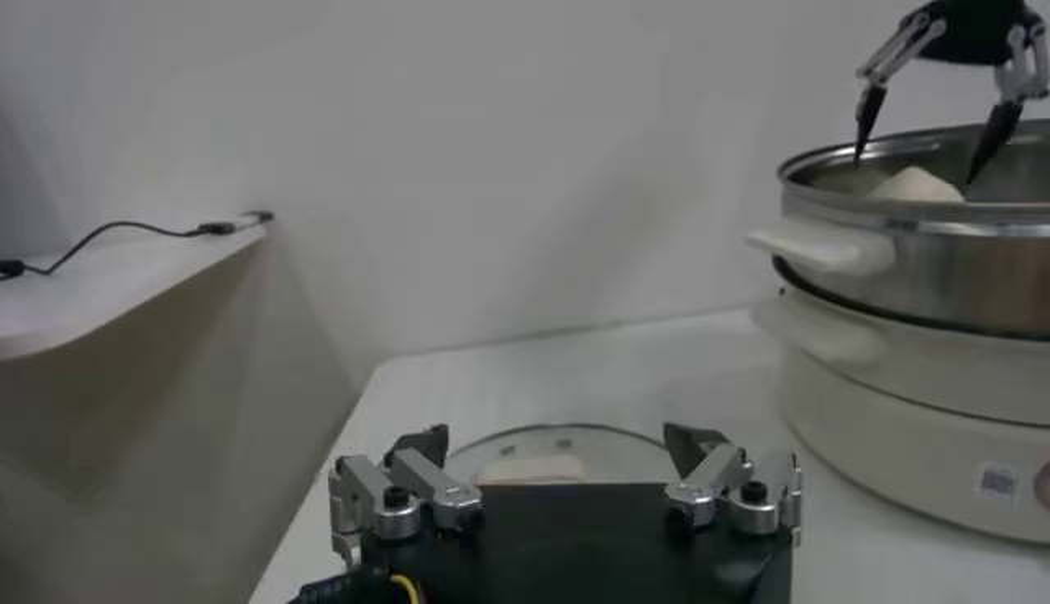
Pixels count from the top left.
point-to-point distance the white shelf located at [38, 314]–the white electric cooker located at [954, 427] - 65.5 cm.
